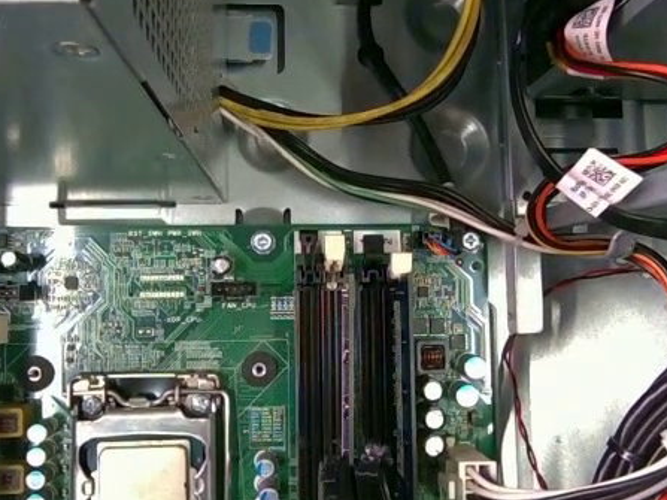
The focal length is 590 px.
Point to a square chip, then give the depth in centimetres. Answer 'absent' if you can't see it. (x=145, y=491), 19.0 centimetres
Point to any ram. Answer 'absent' if you can't see it. (x=403, y=364)
